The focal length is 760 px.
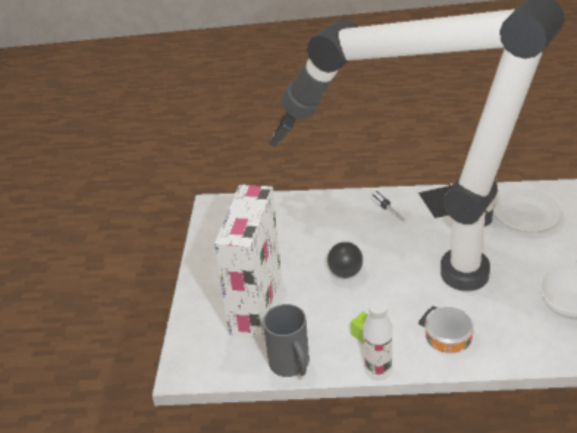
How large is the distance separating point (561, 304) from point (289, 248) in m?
0.546

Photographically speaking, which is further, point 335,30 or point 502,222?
point 502,222

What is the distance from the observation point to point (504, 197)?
1643mm

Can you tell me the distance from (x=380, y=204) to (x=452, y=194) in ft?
1.085

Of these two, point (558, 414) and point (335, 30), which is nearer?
point (335, 30)

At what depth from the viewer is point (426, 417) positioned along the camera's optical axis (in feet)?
6.605

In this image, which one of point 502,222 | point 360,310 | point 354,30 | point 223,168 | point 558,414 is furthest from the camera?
point 223,168

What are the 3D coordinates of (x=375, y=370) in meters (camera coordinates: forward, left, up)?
(1.306, -0.146, -0.257)

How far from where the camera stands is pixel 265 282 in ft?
4.593

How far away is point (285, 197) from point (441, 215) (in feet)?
1.149

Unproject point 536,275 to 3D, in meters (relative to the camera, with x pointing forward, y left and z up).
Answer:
(1.477, -0.484, -0.115)

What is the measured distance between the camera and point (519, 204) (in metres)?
1.639

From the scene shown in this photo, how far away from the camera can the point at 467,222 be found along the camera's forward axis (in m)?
1.356

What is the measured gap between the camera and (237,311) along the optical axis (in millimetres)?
1384

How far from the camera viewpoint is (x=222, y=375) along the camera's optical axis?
1.360m

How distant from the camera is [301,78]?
142.3cm

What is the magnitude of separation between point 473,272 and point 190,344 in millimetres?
540
